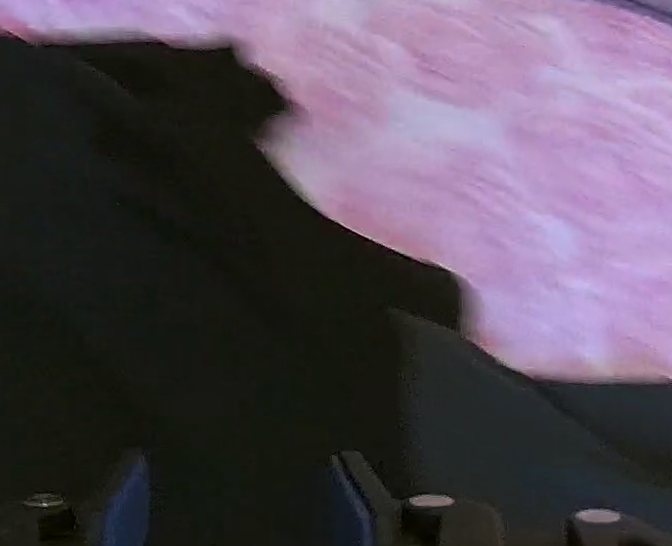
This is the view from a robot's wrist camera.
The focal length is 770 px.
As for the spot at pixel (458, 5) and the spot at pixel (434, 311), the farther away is the spot at pixel (458, 5).
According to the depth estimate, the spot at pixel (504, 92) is 41 cm from the camera.
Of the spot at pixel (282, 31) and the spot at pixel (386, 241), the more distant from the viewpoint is the spot at pixel (282, 31).
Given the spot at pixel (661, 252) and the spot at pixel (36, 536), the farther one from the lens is the spot at pixel (661, 252).
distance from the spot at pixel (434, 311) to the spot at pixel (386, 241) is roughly 4 cm
